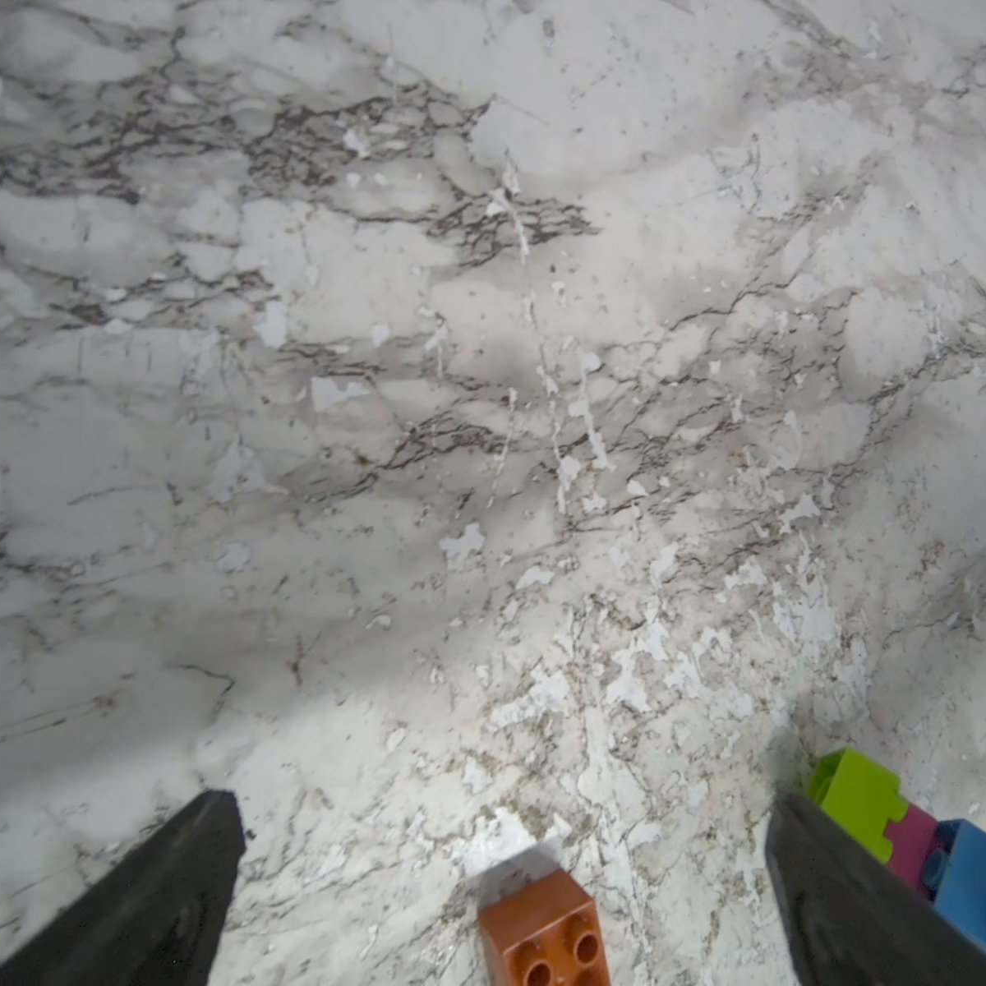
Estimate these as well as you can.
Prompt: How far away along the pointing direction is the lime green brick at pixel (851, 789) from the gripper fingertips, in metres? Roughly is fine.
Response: 0.07 metres.

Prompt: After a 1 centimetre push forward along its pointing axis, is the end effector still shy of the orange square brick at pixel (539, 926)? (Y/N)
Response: Y.

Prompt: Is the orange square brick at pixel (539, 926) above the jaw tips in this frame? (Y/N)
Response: N.

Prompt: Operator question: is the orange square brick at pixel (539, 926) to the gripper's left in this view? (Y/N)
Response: N.

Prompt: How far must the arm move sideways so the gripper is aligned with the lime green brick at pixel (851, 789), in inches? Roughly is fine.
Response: Around 5 inches to the right.

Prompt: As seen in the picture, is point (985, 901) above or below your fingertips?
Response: In the picture, point (985, 901) is below the fingertips.

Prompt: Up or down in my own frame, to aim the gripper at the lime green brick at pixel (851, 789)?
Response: The gripper should go down.

